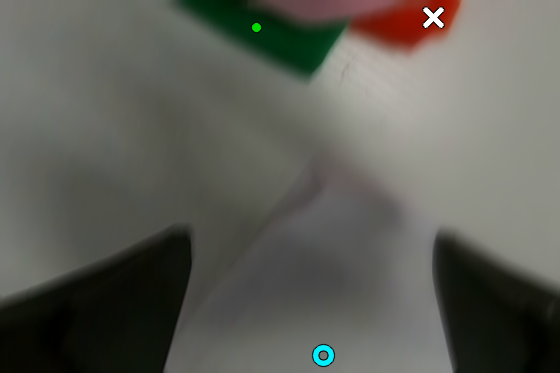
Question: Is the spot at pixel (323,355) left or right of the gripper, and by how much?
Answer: right by 0.004 m

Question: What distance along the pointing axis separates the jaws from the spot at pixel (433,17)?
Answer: 0.057 m

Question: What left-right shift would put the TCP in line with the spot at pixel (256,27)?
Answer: left by 0.018 m

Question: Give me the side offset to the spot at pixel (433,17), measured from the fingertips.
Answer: right by 0.041 m

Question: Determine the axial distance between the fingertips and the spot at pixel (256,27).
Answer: 0.052 m

